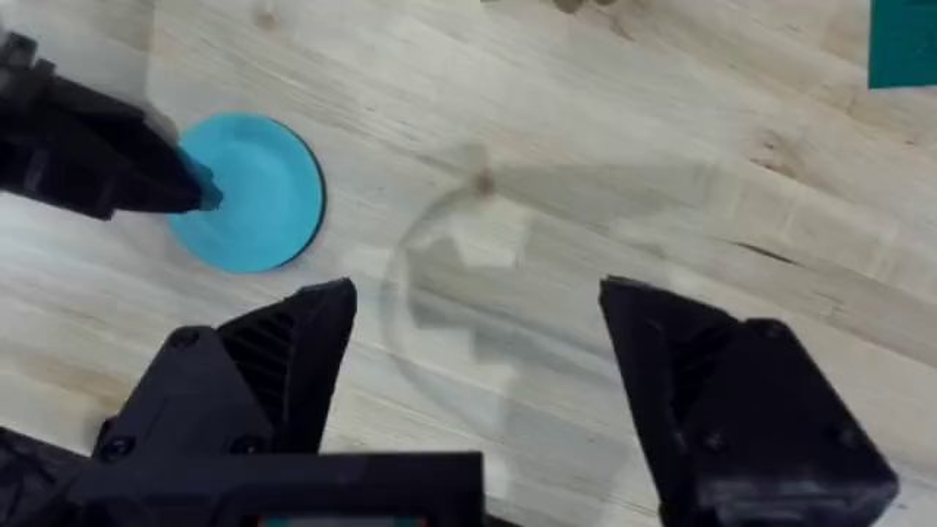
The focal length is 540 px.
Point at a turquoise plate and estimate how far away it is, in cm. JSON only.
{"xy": [251, 191], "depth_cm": 39.2}
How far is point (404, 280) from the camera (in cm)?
40.7
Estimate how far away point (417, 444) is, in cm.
42.5
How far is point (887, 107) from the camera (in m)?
0.394
